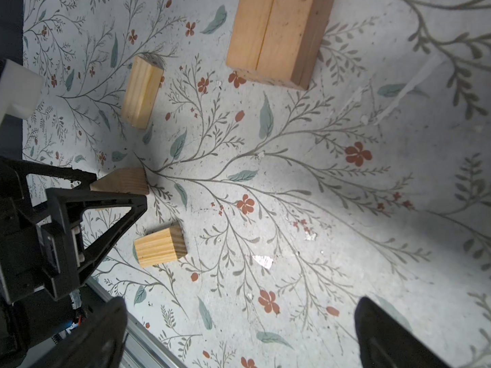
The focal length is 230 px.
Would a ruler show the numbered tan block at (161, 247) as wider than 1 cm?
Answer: yes
